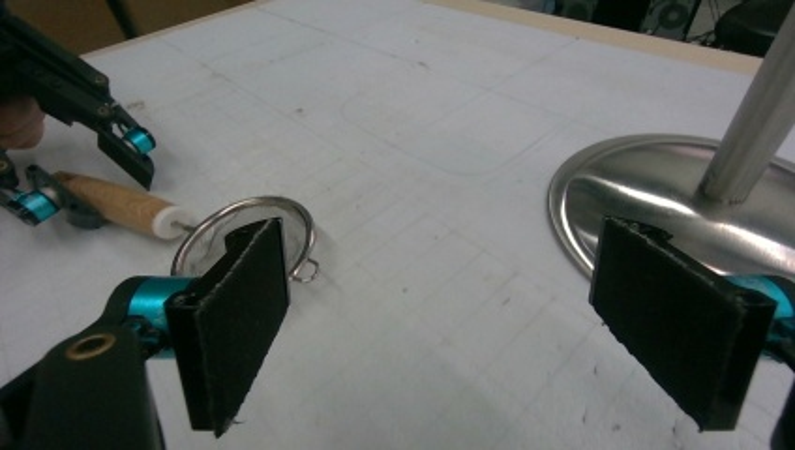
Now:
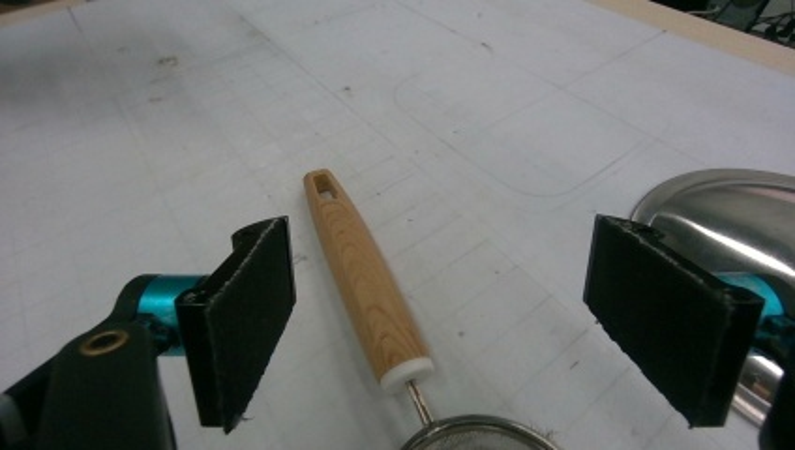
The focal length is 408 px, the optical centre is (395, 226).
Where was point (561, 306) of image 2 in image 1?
[493, 257]
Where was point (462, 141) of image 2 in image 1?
[403, 140]
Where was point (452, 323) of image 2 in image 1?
[397, 282]
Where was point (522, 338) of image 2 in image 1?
[459, 286]
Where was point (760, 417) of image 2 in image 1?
hidden
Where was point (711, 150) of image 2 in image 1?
[619, 124]
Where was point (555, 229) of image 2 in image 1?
[486, 198]
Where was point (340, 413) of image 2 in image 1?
[297, 365]
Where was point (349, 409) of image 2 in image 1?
[305, 361]
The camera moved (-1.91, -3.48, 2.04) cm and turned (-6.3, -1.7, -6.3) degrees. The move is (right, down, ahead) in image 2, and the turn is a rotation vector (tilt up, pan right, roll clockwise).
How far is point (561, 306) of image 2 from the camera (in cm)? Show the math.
In image 1: (493, 257)
Lens distortion: small
With the camera's turn undone = (493, 257) rotated by (6.3, 1.7, 6.3) degrees = (504, 223)
Shift in y = 223 - 306 = -83 px
Pixels from centre = 223 - 226 = -3 px
Depth = (focal length × move down - pixels from centre × move ahead) / shift = (408 × (-3.48) - (-3) × 2.04) / (-83) = (-1419.84 - (-6.12)) / (-83) = -1413.72 / (-83) = 17.0 cm
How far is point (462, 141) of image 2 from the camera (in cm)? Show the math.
In image 1: (403, 140)
Lens distortion: small
With the camera's turn undone = (403, 140) rotated by (6.3, 1.7, 6.3) degrees = (428, 94)
Shift in y = 94 - 141 = -47 px
Pixels from centre = 94 - 226 = -132 px
Depth = (focal length × move down - pixels from centre × move ahead) / shift = (408 × (-3.48) - (-132) × 2.04) / (-47) = (-1419.84 - (-269.28)) / (-47) = -1150.56 / (-47) = 24.5 cm
